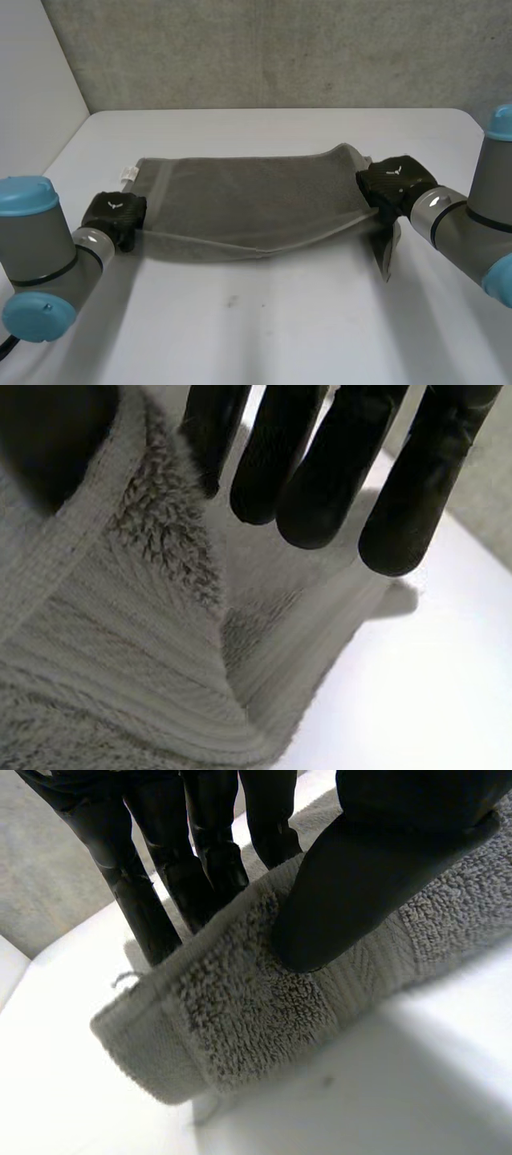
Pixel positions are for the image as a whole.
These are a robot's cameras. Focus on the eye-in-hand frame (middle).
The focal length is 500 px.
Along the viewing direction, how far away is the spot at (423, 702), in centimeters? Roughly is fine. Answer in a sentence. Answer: The camera sees the spot at (423, 702) at a depth of 36 cm.
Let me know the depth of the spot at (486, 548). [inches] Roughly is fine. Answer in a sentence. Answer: The distance from the camera to the spot at (486, 548) is 25 in.
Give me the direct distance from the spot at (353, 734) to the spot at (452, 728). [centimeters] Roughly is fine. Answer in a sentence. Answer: The vector from the spot at (353, 734) to the spot at (452, 728) has a length of 9 cm.
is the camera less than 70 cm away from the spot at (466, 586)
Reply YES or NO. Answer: YES.
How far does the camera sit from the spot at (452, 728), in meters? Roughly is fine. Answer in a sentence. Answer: The spot at (452, 728) appears at a camera distance of 0.36 m.
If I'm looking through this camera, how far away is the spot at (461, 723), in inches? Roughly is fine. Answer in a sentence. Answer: Seen from the camera, the spot at (461, 723) lies at a depth of 14 in.
